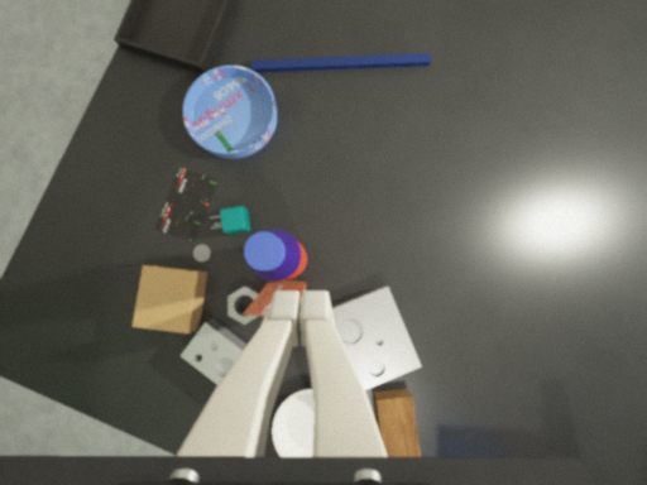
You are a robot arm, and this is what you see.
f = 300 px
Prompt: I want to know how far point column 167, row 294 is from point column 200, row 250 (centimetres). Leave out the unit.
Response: 6

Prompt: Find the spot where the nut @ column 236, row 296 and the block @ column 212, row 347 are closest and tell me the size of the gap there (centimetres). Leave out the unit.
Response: 2

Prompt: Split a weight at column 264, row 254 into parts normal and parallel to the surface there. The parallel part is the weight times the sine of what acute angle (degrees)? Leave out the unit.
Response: 0

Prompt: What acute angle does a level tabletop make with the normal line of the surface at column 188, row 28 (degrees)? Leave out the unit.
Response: 90

